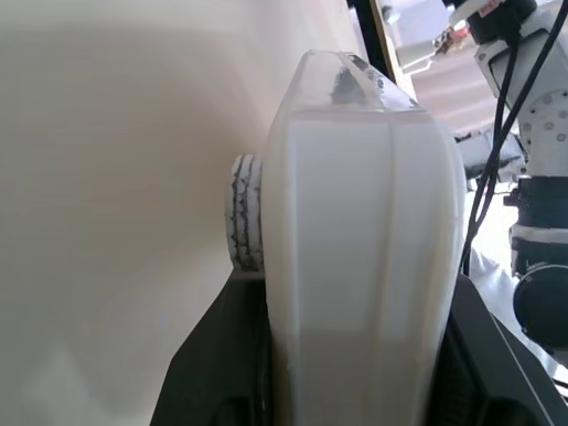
the spot at column 306, row 235 depth (from camera): 55 millimeters
the spot at column 441, row 345 depth (from camera): 61 millimeters
the spot at column 277, row 408 depth (from camera): 64 millimeters
the spot at column 382, row 408 depth (from camera): 61 millimeters
the spot at column 441, row 141 depth (from camera): 56 millimeters
the spot at column 325, row 403 depth (from camera): 61 millimeters
3D dist the spot at column 325, row 403 to the spot at column 277, row 408: 8 millimeters
